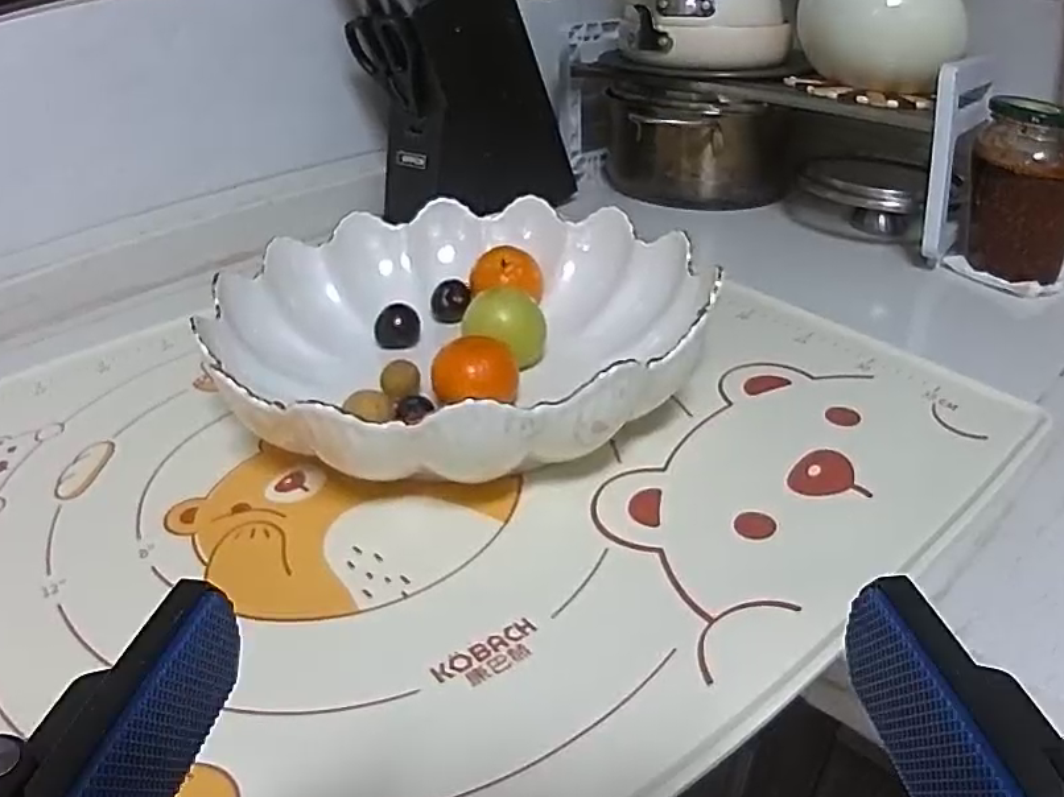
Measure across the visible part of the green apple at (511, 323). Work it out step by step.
Physical size ≈ 4.9 cm
Endpoints: (471, 299), (546, 344)
Size in pixels = √((546 - 471)² + (344 - 299)²) = 87 px
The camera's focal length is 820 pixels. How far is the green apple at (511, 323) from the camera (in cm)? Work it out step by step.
Depth = focal length · physical size / size in pixels = 820 · 4.9 / 87 = 46.2 cm
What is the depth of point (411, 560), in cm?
34.3
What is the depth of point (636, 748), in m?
0.251
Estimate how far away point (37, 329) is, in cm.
57.4
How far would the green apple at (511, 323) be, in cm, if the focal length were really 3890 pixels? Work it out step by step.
Depth = focal length · physical size / size in pixels = 3890 · 4.9 / 87 = 219.1 cm
